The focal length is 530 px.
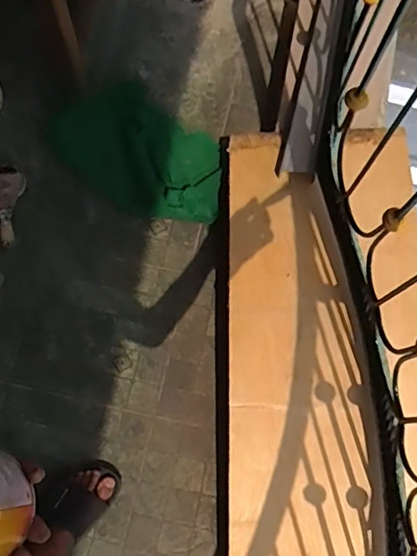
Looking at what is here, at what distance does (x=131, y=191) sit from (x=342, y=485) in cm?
81.8

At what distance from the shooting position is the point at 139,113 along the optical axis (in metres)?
1.38

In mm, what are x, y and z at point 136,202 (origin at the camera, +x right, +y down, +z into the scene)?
(-174, -180, 1311)

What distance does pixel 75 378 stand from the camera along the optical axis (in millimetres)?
1186

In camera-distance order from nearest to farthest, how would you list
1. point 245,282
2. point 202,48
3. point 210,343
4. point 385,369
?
point 385,369 < point 245,282 < point 210,343 < point 202,48

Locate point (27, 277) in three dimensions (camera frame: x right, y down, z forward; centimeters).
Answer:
(-42.2, 0.2, 125.0)

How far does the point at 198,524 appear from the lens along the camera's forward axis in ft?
3.60

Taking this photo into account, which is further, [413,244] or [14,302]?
[14,302]

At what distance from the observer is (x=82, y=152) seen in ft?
4.45

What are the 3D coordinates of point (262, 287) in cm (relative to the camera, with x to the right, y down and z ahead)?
(11.0, 2.2, 108.9)

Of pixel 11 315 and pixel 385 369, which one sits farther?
pixel 11 315

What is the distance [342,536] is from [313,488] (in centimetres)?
9.9

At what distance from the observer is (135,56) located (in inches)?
55.43

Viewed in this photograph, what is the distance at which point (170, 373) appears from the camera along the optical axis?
46.62 inches

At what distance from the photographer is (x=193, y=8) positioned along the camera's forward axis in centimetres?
149.4

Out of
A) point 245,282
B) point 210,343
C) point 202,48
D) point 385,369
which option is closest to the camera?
point 385,369

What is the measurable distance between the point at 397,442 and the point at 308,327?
269 millimetres

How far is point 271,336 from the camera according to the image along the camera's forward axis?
1.04 meters

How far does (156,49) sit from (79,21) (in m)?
0.20

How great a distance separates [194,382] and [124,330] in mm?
198

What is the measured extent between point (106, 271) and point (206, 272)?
234mm

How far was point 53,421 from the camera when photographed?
1.16m
